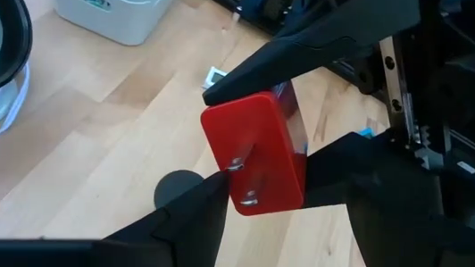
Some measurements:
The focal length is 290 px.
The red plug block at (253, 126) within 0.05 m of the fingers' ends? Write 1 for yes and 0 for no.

1

